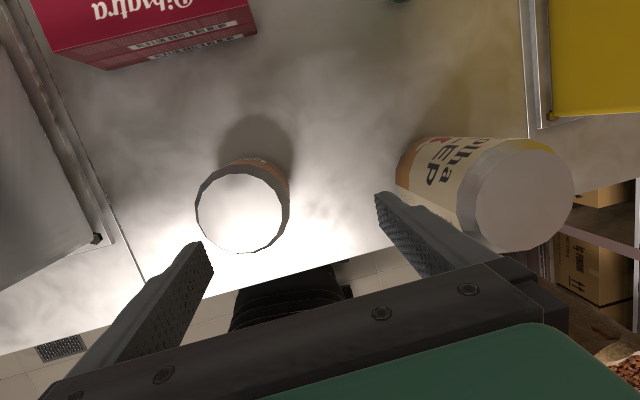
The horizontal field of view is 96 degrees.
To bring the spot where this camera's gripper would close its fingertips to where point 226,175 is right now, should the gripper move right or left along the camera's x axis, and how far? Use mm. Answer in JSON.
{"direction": "left", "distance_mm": 61}

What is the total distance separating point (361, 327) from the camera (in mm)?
63

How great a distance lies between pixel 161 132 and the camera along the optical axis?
31.2 cm

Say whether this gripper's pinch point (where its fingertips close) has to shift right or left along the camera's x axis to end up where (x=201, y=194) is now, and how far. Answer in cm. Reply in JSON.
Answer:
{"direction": "left", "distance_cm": 8.5}

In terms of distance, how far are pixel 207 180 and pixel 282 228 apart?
0.078m

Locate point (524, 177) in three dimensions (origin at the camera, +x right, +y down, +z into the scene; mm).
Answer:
(144, -16, 203)

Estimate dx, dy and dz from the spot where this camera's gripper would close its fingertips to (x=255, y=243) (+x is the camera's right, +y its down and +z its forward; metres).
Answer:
(-0.041, 0.017, 0.073)

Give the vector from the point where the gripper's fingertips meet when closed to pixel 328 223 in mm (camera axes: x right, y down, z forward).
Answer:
(28, 7, 171)

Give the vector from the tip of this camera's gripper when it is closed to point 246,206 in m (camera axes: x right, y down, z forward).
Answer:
(-0.047, -0.016, 0.065)

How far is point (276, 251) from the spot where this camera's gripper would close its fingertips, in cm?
18.1

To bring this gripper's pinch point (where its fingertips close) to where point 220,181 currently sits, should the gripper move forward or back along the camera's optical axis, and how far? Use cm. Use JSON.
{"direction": "forward", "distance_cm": 5.8}

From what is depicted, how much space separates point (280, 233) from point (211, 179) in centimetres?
7.7

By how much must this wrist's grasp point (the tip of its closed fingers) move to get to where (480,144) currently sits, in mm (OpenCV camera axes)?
(143, -65, 42)

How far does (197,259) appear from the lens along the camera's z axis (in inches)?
6.47

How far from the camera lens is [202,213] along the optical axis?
0.809 ft

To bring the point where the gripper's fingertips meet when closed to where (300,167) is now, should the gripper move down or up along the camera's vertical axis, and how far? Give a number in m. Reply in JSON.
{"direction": "up", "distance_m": 0.059}

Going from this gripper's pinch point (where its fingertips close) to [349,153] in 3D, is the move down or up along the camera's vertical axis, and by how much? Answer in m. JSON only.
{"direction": "up", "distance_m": 0.076}

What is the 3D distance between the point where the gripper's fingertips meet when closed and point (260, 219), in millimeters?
78

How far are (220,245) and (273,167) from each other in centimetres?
9.8

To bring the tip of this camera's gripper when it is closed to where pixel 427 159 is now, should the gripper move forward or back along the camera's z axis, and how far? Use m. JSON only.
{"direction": "forward", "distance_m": 0.091}
